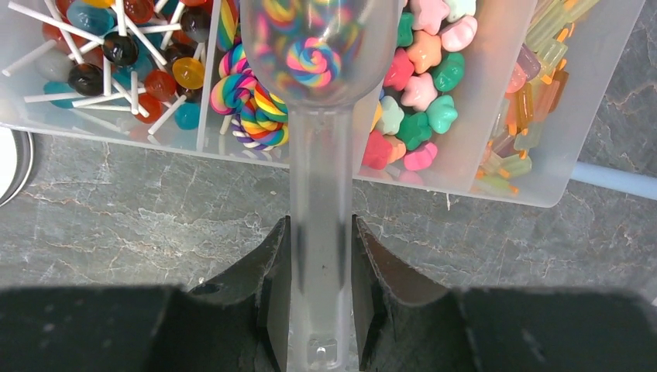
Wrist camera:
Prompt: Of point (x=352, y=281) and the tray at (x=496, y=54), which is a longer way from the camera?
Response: the tray at (x=496, y=54)

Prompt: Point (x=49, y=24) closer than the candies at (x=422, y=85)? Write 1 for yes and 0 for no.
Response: 1

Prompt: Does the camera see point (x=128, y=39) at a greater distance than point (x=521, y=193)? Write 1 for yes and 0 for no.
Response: 0

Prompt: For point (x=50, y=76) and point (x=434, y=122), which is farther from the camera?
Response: point (x=434, y=122)

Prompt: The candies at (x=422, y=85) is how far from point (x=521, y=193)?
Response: 9.5 cm

